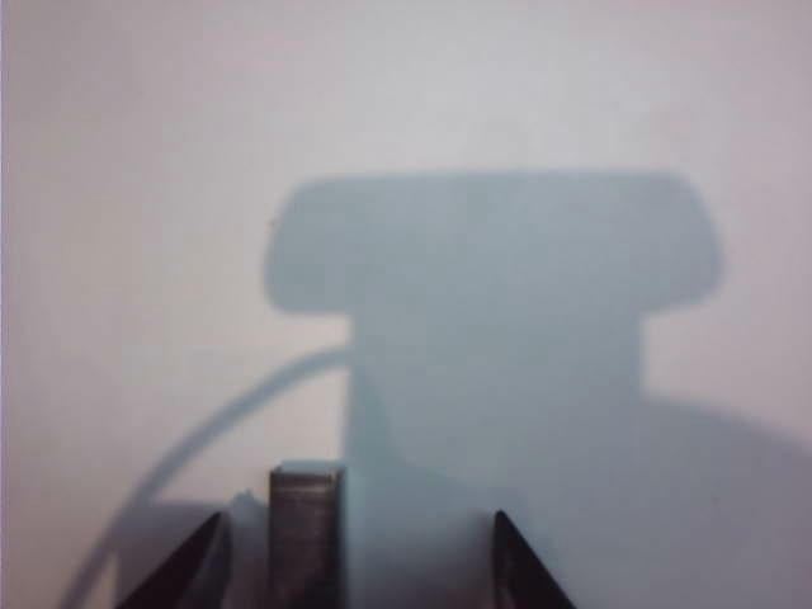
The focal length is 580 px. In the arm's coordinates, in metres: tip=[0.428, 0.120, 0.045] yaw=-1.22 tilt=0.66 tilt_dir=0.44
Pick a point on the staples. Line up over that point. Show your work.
Staples: at (305, 541)
Spot straight below the gripper: (365, 517)
Error right in the image: about -0.009 m
Error up in the image: about -0.002 m
Image right, in the arm's axes = (cos(yaw), sin(yaw)) = (cos(-1.22), sin(-1.22)) = (0.344, -0.939)
Image up, in the arm's axes = (-sin(yaw), cos(yaw)) = (0.939, 0.344)
Move = error right * image right + error up * image up = -0.009 * (0.344, -0.939) + (-0.002) * (0.939, 0.344) = (-0.005, 0.008) m
New position = tip + move = (0.428, 0.120) + (-0.005, 0.008) = (0.423, 0.128) m
Distance to move = sqrt((-0.005)^2 + 0.008^2) = 0.009 m
Lined up already (within 0.02 m)? 0.009 < 0.02, so yes
